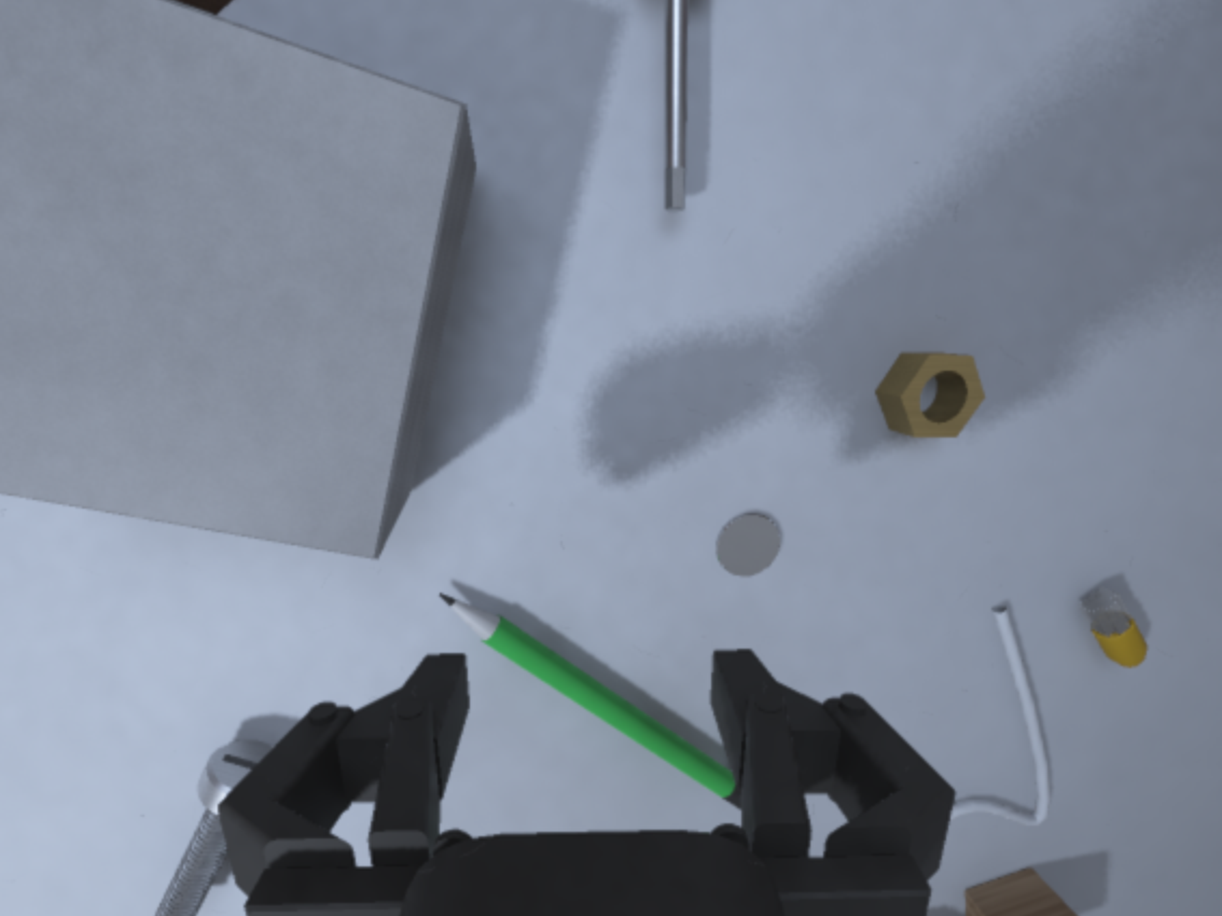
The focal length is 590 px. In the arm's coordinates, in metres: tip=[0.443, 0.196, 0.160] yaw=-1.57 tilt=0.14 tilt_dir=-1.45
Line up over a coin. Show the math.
Coin: pixel (746, 544)
Spot straight below the gripper: (559, 553)
Gap right in the picture ≈ 0.063 m
Gap up in the picture ≈ 0.000 m
Picture right, in the arm's axes = (cos(yaw), sin(yaw)) = (cos(-1.57), sin(-1.57)) = (0.001, -1.000)
Picture up, in the arm's axes = (-sin(yaw), cos(yaw)) = (1.000, 0.001)
Move = gap right · picture right + gap up · picture up = 0.063 · (0.001, -1.000) + 0.000 · (1.000, 0.001) = (0.000, -0.063) m
Target = tip + move = (0.443, 0.196) + (0.000, -0.063) = (0.443, 0.133) m
Distance to move = √(0.000² + (-0.063)²) = 0.063 m
Lined up to begin with (within 0.02 m)? 0.063 ≥ 0.02, so no
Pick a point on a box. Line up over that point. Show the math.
Box: pixel (207, 266)
Spot straight below the gripper: (559, 553)
Gap right in the picture ≈ -0.068 m
Gap up in the picture ≈ 0.084 m
Picture right, in the arm's axes = (cos(yaw), sin(yaw)) = (cos(-1.57), sin(-1.57)) = (0.001, -1.000)
Picture up, in the arm's axes = (-sin(yaw), cos(yaw)) = (1.000, 0.001)
Move = gap right · picture right + gap up · picture up = -0.068 · (0.001, -1.000) + 0.084 · (1.000, 0.001) = (0.084, 0.068) m
Target = tip + move = (0.443, 0.196) + (0.084, 0.068) = (0.527, 0.264) m
Distance to move = √(0.084² + 0.068²) = 0.108 m
Lined up to begin with (within 0.02 m)? 0.108 ≥ 0.02, so no
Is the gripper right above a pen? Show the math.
Pen: pixel (598, 699)
Spot straight below the gripper: (559, 553)
Gap right in the picture ≈ 0.011 m
Gap up in the picture ≈ -0.049 m
Picture right, in the arm's axes = (cos(yaw), sin(yaw)) = (cos(-1.57), sin(-1.57)) = (0.001, -1.000)
Picture up, in the arm's axes = (-sin(yaw), cos(yaw)) = (1.000, 0.001)
Move = gap right · picture right + gap up · picture up = 0.011 · (0.001, -1.000) + (-0.049) · (1.000, 0.001) = (-0.049, -0.011) m
Target = tip + move = (0.443, 0.196) + (-0.049, -0.011) = (0.394, 0.185) m
Distance to move = √((-0.049)² + (-0.011)²) = 0.050 m
Lined up (within 0.02 m)? 0.050 ≥ 0.02, so no
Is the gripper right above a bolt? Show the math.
Bolt: pixel (207, 837)
Spot straight below the gripper: (559, 553)
Gap right in the picture ≈ -0.111 m
Gap up in the picture ≈ -0.078 m
Picture right, in the arm's axes = (cos(yaw), sin(yaw)) = (cos(-1.57), sin(-1.57)) = (0.001, -1.000)
Picture up, in the arm's axes = (-sin(yaw), cos(yaw)) = (1.000, 0.001)
Move = gap right · picture right + gap up · picture up = -0.111 · (0.001, -1.000) + (-0.078) · (1.000, 0.001) = (-0.078, 0.111) m
Target = tip + move = (0.443, 0.196) + (-0.078, 0.111) = (0.365, 0.307) m
Distance to move = √((-0.078)² + 0.111²) = 0.136 m
Lined up (within 0.02 m)? 0.136 ≥ 0.02, so no
